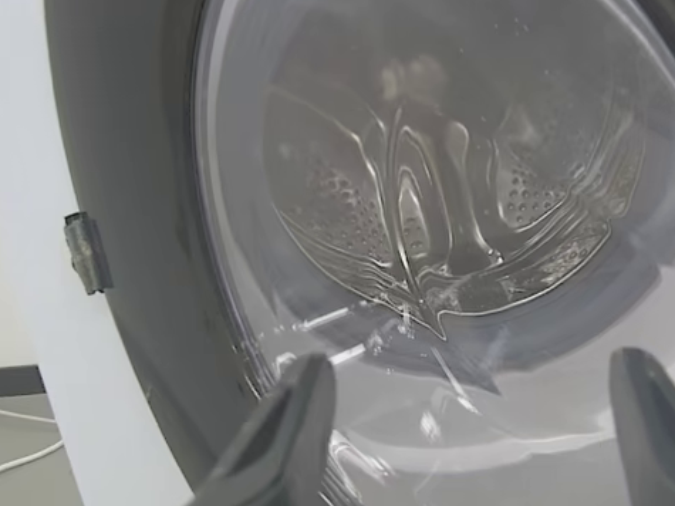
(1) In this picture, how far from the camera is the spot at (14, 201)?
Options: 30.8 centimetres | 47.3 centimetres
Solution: 47.3 centimetres
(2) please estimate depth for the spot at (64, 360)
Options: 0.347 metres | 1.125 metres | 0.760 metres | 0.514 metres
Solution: 0.514 metres
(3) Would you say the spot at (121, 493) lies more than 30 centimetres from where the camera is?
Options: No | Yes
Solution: Yes
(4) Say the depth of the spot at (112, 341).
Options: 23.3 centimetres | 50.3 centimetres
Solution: 50.3 centimetres
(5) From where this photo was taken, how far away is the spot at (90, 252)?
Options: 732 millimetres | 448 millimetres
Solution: 448 millimetres
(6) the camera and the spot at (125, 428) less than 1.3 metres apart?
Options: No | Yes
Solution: Yes
